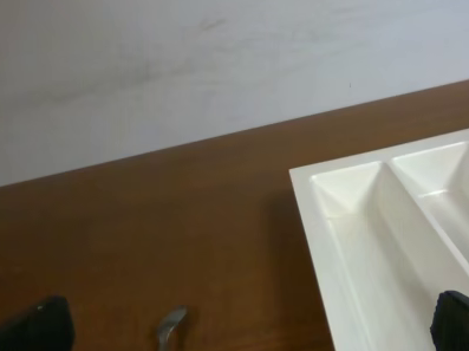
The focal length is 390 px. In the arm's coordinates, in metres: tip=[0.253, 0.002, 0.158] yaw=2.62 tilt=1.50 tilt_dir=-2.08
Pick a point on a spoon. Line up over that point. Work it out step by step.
Spoon: at (176, 314)
Where the gripper would land: below the image
Gap right in the image ≈ -0.103 m
Gap up in the image ≈ 0.154 m
Image right, in the arm's axes = (cos(yaw), sin(yaw)) = (cos(2.62), sin(2.62)) = (-0.867, 0.498)
Image up, in the arm's axes = (-sin(yaw), cos(yaw)) = (-0.498, -0.867)
Move = gap right · image right + gap up · image up = -0.103 · (-0.867, 0.498) + 0.154 · (-0.498, -0.867) = (0.013, -0.185) m
New position = tip + move = (0.253, 0.002) + (0.013, -0.185) = (0.266, -0.183) m
Distance to move = √(0.013² + (-0.185)²) = 0.185 m
Already lined up (within 0.02 m)? 0.185 ≥ 0.02, so no
